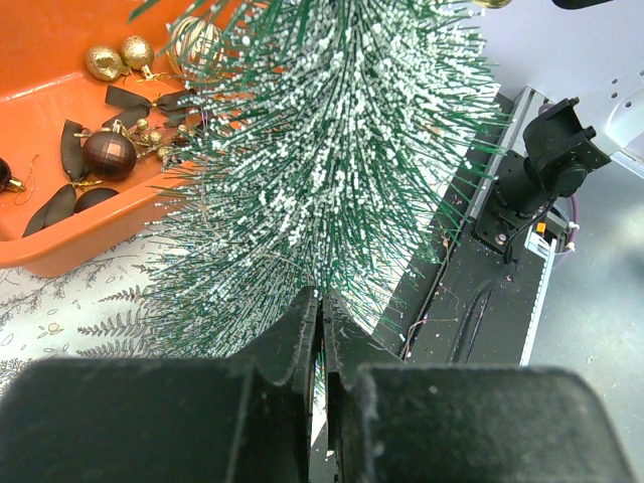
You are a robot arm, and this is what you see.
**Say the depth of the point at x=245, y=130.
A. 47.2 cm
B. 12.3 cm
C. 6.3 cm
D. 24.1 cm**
B

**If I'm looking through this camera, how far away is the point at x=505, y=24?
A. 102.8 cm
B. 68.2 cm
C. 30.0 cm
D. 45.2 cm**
B

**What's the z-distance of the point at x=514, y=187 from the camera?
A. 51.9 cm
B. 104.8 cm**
A

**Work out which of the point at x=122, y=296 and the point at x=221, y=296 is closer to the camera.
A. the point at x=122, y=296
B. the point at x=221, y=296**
B

